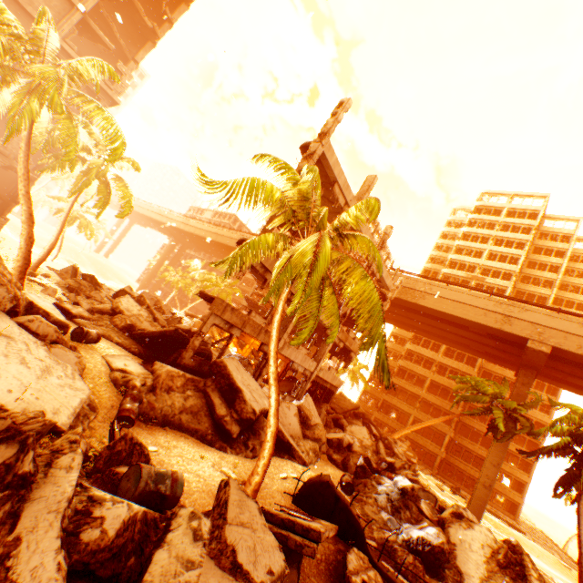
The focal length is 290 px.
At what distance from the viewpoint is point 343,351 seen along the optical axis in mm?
25016

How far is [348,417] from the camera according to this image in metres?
27.2

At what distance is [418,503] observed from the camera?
1173 cm

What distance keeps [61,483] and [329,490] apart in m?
7.17

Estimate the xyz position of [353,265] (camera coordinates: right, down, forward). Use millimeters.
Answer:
(1583, -659, 7395)

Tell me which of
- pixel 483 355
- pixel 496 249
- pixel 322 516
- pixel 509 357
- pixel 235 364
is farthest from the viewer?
pixel 496 249

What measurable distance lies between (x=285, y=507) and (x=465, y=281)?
50.7 m

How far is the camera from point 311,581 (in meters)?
6.29

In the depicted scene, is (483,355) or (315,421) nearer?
(315,421)

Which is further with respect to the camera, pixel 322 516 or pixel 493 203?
pixel 493 203

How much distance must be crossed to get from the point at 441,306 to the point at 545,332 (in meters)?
8.63

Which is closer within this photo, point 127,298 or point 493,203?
point 127,298

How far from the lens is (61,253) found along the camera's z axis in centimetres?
5666

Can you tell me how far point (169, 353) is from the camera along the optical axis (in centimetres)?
1441

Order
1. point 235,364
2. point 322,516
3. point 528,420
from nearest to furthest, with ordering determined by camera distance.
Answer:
point 322,516, point 235,364, point 528,420

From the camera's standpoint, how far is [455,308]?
1197 inches

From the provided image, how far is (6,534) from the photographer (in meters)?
2.46

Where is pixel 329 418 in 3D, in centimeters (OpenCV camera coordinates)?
(259, 869, 1994)

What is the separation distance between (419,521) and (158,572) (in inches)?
463

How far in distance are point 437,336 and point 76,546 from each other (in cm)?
4270

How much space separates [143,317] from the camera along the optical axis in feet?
52.4

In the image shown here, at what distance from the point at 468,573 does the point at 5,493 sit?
12895mm

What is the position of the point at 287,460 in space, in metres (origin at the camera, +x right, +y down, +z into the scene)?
(-0.15, 6.31, 10.89)
